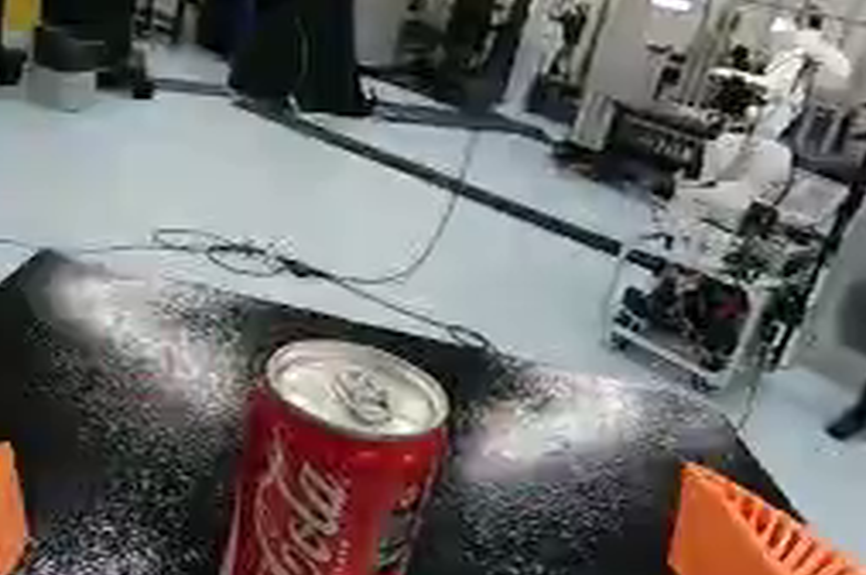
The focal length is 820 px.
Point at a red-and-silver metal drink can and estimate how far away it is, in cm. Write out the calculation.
Pixel: (326, 521)
Endpoints: (234, 507), (411, 546)
Span in pixels = √((411 − 234)² + (546 − 507)²) = 181 px
Real span ≈ 6.0 cm
Depth = focal length × real span / span in pixels = 820 × 6.0 / 181 = 27.2 cm
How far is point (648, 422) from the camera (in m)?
0.518
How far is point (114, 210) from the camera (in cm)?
302.2
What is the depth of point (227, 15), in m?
7.166
